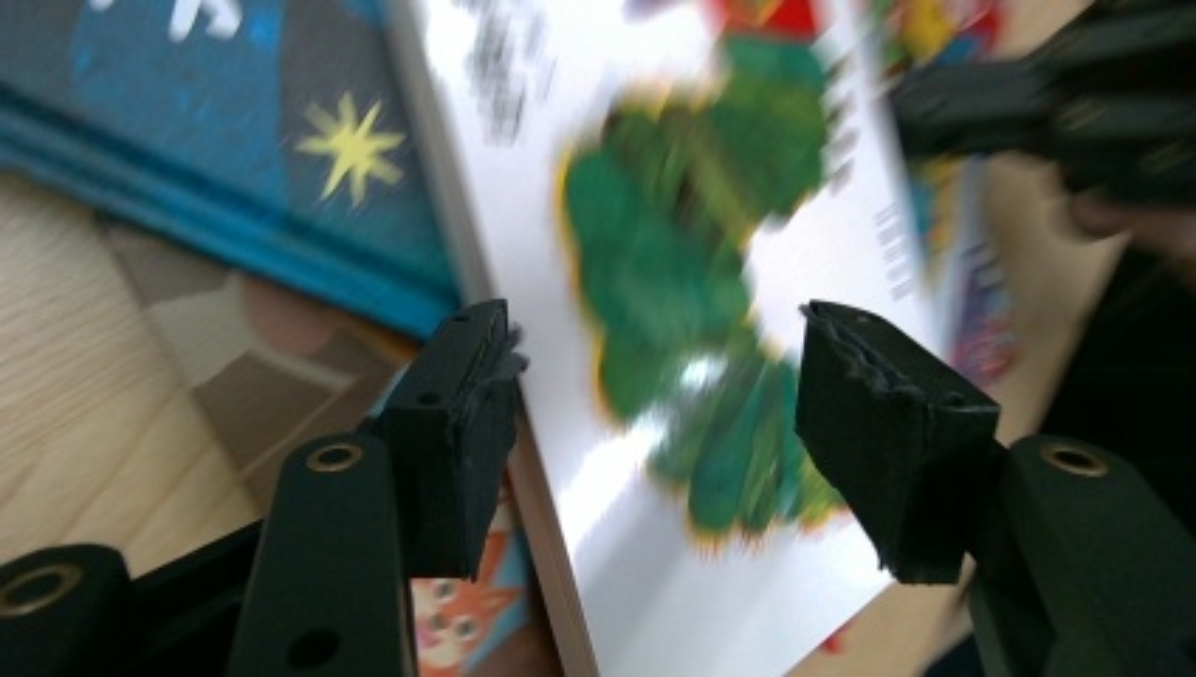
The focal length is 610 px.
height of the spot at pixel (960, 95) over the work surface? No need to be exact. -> 5 centimetres
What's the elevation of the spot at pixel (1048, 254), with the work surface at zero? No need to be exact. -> 0 centimetres
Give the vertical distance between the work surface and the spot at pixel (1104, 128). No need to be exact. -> 8 centimetres
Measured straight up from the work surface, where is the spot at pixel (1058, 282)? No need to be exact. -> 0 centimetres
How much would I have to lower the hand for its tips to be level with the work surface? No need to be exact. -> 5 centimetres
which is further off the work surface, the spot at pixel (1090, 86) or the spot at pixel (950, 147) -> the spot at pixel (1090, 86)
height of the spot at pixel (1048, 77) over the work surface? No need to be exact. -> 6 centimetres
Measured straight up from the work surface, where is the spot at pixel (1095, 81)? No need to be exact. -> 7 centimetres
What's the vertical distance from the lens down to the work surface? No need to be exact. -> 14 centimetres
